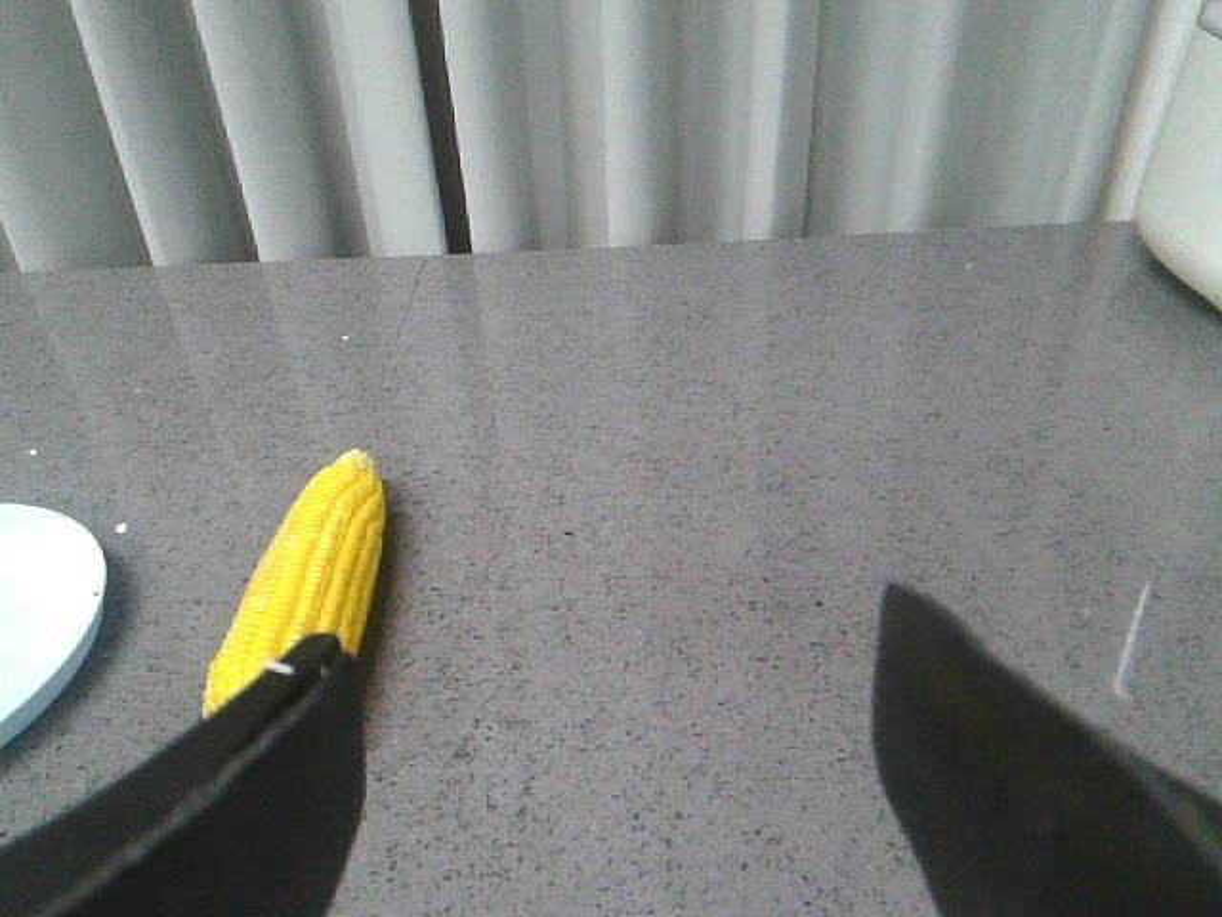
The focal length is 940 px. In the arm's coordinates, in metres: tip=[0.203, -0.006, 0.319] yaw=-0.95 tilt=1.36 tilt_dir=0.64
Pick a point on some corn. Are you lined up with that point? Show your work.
Corn: at (312, 583)
Spot straight below the gripper: below the image
Error right in the image: about -0.135 m
Error up in the image: about 0.206 m
Image right, in the arm's axes = (cos(yaw), sin(yaw)) = (cos(-0.95), sin(-0.95)) = (0.582, -0.813)
Image up, in the arm's axes = (-sin(yaw), cos(yaw)) = (0.813, 0.582)
Move = error right * image right + error up * image up = -0.135 * (0.582, -0.813) + 0.206 * (0.813, 0.582) = (0.089, 0.230) m
Target = tip + move = (0.203, -0.006) + (0.089, 0.230) = (0.292, 0.224) m
Length of the move = sqrt(0.089^2 + 0.230^2) = 0.247 m
Lined up (within 0.02 m)? 0.247 >= 0.02, so no
